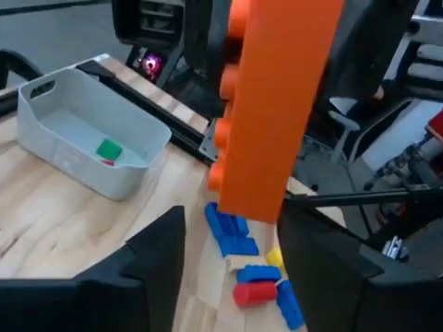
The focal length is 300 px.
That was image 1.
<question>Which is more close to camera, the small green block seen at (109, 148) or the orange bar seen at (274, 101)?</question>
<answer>orange bar</answer>
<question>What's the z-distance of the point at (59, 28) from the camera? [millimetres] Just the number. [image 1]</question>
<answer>2454</answer>
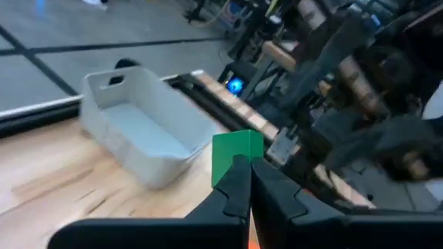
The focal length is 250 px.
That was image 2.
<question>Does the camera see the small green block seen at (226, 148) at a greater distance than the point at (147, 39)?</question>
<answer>no</answer>
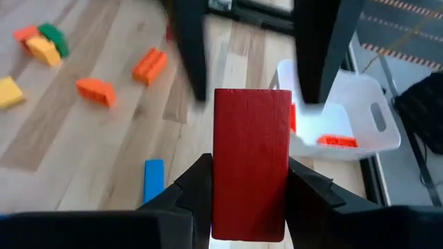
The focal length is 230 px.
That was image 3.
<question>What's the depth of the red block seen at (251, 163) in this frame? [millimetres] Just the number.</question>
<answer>89</answer>
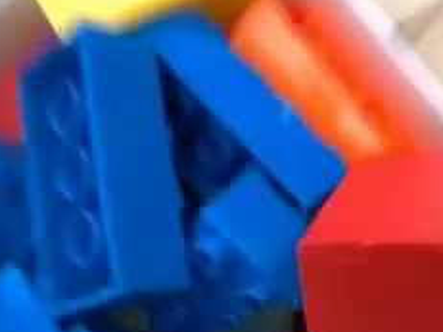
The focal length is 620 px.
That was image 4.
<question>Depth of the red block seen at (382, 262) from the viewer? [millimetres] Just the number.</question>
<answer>117</answer>
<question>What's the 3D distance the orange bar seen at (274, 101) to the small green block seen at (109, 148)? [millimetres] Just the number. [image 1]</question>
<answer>441</answer>
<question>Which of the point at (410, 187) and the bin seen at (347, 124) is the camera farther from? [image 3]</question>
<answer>point at (410, 187)</answer>
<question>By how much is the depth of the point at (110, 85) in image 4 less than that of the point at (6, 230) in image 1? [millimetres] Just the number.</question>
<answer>161</answer>
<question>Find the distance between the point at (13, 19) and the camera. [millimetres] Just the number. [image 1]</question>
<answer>2171</answer>
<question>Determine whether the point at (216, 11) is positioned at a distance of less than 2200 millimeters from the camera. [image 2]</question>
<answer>no</answer>
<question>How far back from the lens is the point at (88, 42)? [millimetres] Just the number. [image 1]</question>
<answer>2584</answer>
